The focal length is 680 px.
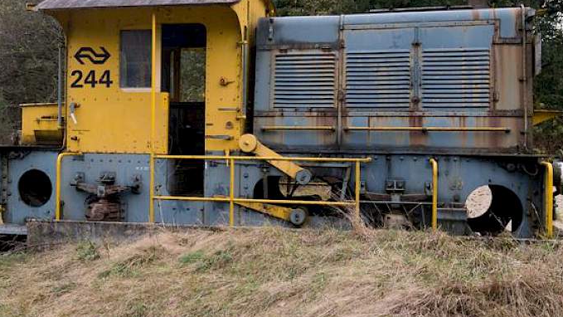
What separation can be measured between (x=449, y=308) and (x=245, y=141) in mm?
3891

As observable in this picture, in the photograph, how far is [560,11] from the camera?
76.5 ft

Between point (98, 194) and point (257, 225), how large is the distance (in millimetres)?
1993

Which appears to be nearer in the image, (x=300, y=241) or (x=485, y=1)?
(x=300, y=241)

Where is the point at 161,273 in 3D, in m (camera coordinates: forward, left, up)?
(6.49, 1.15, -1.10)

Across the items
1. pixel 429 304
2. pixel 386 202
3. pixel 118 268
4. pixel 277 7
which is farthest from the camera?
pixel 277 7

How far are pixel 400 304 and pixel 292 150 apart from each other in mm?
3835

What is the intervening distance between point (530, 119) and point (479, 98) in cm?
62

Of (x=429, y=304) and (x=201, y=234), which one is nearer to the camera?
(x=429, y=304)

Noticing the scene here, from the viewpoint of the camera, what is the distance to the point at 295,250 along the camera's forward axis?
262 inches

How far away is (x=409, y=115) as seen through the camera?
8387 millimetres

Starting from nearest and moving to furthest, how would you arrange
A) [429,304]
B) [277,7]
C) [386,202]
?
[429,304] → [386,202] → [277,7]

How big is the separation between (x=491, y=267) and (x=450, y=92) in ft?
10.4

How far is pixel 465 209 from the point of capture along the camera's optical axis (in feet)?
26.0

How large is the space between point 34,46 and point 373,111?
19843mm

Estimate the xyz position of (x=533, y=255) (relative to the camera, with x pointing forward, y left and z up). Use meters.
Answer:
(6.16, -2.22, -0.85)

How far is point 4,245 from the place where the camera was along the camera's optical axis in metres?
8.68

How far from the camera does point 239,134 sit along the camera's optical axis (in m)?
8.37

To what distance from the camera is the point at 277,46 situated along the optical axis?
28.6 feet

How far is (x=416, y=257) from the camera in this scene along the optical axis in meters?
6.08

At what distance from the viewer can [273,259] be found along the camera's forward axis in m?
6.49

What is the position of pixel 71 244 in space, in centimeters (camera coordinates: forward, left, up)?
(787, 246, -101)
